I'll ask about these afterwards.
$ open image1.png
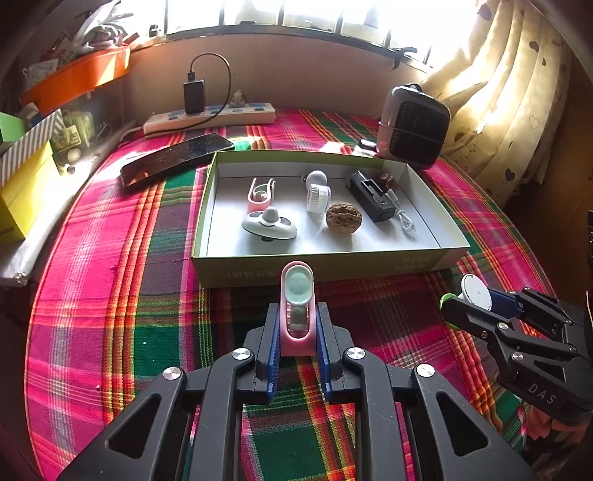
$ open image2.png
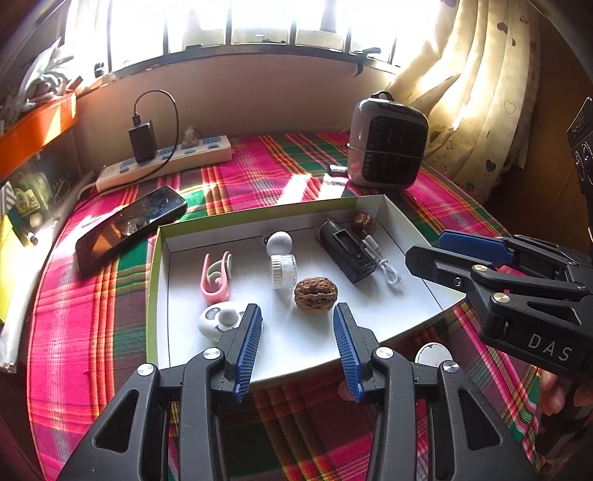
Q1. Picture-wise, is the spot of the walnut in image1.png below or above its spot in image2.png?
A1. above

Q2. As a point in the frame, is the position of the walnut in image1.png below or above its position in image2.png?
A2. above

